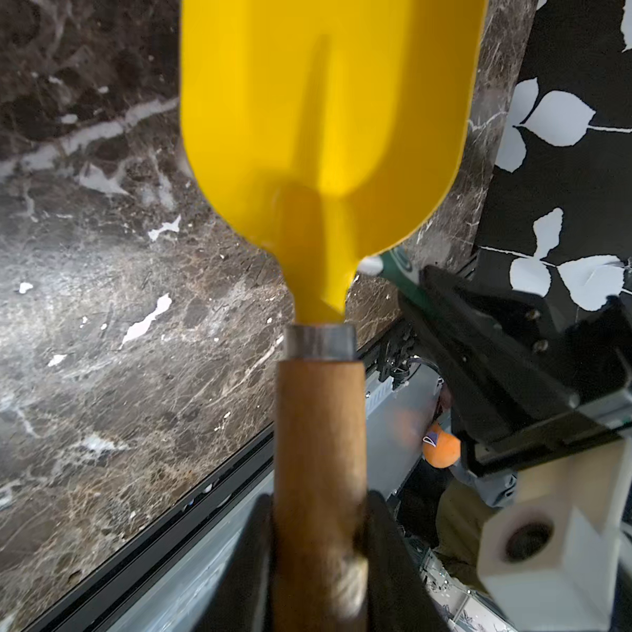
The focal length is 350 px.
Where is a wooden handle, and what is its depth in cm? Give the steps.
Location: (322, 571)
Endpoints: (274, 495), (365, 495)
Apparent span = 365 - 274 = 91 px
Actual span ≈ 2.0 cm
Depth = focal length × actual span / apparent span = 350 × 2.0 / 91 = 7.7 cm
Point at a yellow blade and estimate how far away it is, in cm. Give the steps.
Location: (325, 93)
Endpoints: (190, 161), (459, 161)
Apparent span = 459 - 190 = 269 px
Actual span ≈ 6.5 cm
Depth = focal length × actual span / apparent span = 350 × 6.5 / 269 = 8.5 cm
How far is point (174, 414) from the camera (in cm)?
21.9
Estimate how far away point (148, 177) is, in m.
0.160
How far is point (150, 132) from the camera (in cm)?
15.5
